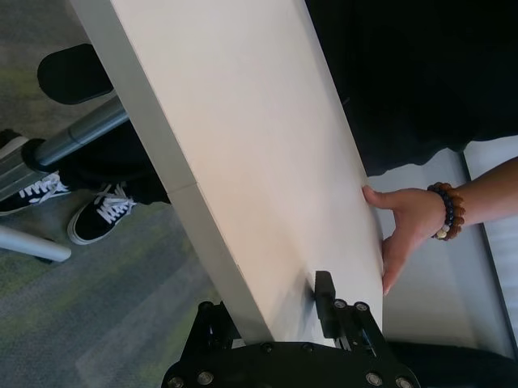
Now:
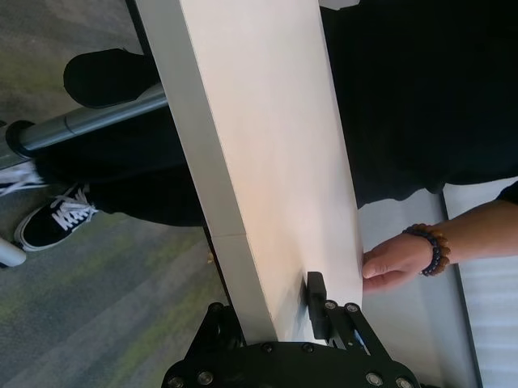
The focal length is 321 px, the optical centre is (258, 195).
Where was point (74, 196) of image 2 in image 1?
[113, 191]
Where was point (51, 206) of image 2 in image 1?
[95, 203]
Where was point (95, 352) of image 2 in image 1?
[146, 331]
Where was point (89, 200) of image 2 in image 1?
[127, 193]
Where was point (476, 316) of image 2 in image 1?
[507, 276]
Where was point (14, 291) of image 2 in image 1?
[73, 281]
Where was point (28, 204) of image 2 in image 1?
[74, 203]
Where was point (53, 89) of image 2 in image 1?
hidden
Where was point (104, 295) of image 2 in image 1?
[148, 281]
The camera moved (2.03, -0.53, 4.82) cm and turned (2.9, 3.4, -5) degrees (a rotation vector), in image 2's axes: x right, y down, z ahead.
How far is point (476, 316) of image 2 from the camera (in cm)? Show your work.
In image 1: (507, 276)
Lens distortion: small
With the camera's turn undone = (507, 276) rotated by (-2.9, -3.4, 5) degrees = (473, 310)
Disparity in y = 310 − 316 = -6 px, too small to triangulate
Estimated depth ≈ 117.8 cm
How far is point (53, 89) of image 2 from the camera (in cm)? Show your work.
In image 1: hidden, so can't triangulate
Estimated depth ≈ 95.5 cm
